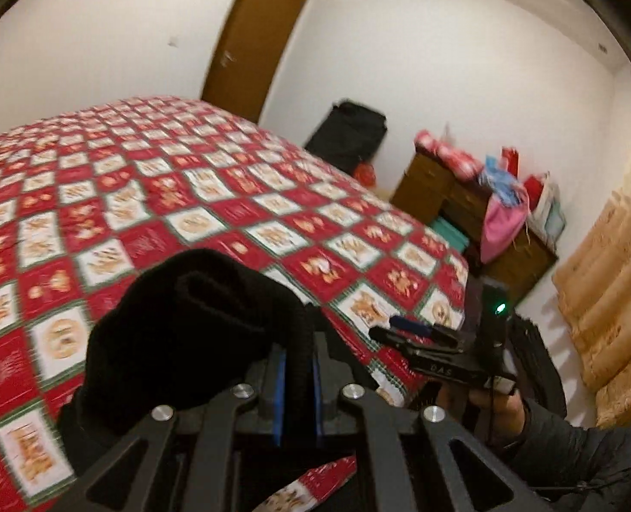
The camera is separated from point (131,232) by 0.34 m.
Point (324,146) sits 2.30 m from the camera.
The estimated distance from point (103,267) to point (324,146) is 2.30 m.
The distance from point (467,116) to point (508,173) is 0.67 m.
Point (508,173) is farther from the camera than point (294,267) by 0.97 m.
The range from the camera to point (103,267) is 0.27 m.
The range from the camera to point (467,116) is 1.69 m.
